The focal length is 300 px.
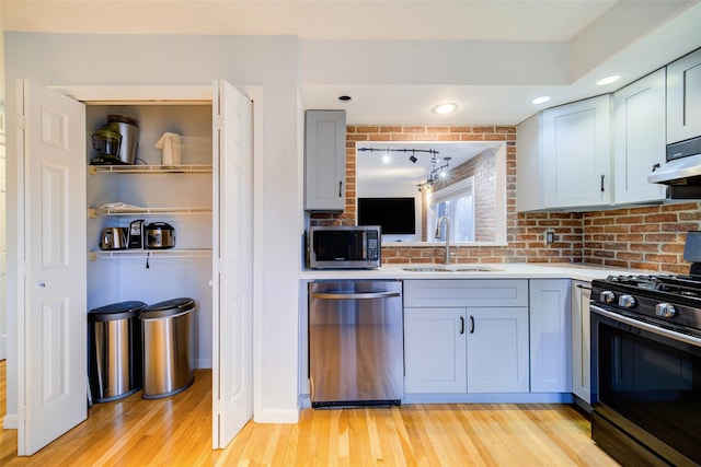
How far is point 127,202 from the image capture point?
2576mm

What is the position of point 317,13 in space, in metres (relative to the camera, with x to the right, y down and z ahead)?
(-0.19, -1.26, 1.73)

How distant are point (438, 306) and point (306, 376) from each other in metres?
1.01

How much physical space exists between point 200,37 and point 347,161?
4.40 ft

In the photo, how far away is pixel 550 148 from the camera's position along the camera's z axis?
2336mm

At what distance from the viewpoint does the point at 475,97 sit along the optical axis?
2.16 metres

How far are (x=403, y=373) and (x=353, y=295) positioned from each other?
64 centimetres

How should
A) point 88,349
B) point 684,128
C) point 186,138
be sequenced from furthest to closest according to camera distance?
1. point 186,138
2. point 88,349
3. point 684,128

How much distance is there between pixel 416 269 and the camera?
251 cm

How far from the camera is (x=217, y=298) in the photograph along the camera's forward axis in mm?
1644

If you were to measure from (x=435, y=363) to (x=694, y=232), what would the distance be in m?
1.76

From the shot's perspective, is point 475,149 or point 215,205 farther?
point 475,149

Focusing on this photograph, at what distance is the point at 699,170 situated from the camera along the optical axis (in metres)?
1.43

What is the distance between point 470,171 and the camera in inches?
143

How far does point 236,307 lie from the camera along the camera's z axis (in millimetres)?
1755

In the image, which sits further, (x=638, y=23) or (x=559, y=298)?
(x=559, y=298)

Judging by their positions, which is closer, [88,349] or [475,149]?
[88,349]

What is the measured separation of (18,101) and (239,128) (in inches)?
44.0

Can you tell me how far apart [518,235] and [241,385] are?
2.50m

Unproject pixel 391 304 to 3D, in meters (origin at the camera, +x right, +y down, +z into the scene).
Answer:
(0.27, 0.48, 2.02)

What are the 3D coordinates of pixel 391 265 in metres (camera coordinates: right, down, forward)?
(0.36, 0.28, 2.64)

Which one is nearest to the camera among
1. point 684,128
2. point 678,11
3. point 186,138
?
point 678,11

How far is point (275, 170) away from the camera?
1.93 m
